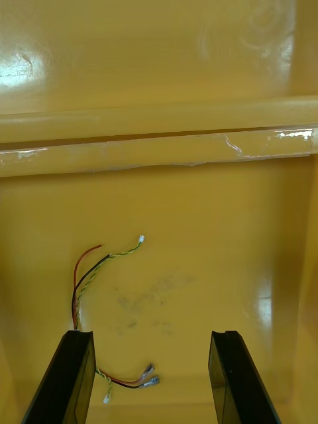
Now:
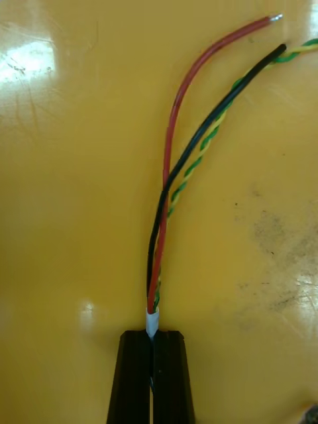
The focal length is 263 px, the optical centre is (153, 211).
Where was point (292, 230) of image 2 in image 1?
[130, 300]
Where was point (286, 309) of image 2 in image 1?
[134, 327]
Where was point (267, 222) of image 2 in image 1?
[122, 297]
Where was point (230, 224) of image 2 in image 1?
[109, 298]
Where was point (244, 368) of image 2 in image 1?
[123, 350]
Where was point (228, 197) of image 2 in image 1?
[107, 290]
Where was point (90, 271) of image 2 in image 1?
[62, 313]
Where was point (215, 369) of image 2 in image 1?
[112, 350]
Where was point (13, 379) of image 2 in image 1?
[30, 357]
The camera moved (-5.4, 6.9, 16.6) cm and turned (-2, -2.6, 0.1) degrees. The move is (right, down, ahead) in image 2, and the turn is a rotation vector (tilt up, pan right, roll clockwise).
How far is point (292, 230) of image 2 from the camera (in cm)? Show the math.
In image 1: (130, 300)
Lens distortion: small
With the camera's turn undone = (130, 300) rotated by (2, 2.6, -0.1) degrees = (142, 290)
Parallax in x = 142 - 292 = -150 px
Pixels from centre = 142 - 153 = -11 px
Depth = (focal length * move right - pixels from centre * move ahead) / parallax = (263 * (-5.4) - (-11) * 16.6) / (-150) = (-1420.2 - (-182.6)) / (-150) = -1237.6 / (-150) = 8.3 cm
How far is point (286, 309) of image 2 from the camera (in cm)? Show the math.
In image 1: (134, 327)
Lens distortion: small
With the camera's turn undone = (134, 327) rotated by (2, 2.6, -0.1) degrees = (146, 316)
Parallax in x = 146 - 286 = -140 px
Pixels from centre = 146 - 153 = -7 px
Depth = (focal length * move right - pixels from centre * move ahead) / parallax = (263 * (-5.4) - (-7) * 16.6) / (-140) = (-1420.2 - (-116.2)) / (-140) = -1304 / (-140) = 9.3 cm
